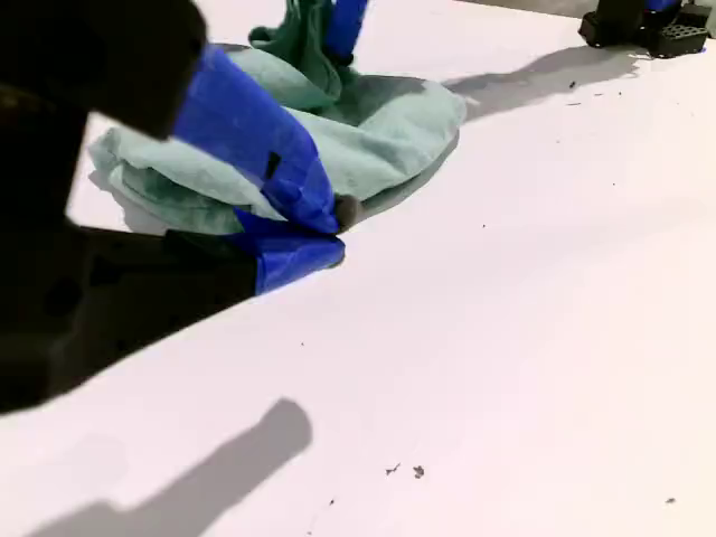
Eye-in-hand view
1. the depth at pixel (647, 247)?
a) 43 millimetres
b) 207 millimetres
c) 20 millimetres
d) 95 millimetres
b
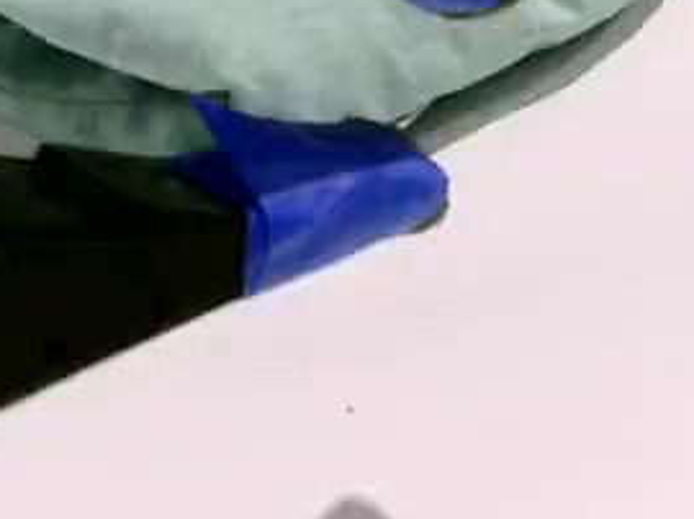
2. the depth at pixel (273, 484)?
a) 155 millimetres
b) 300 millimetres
a
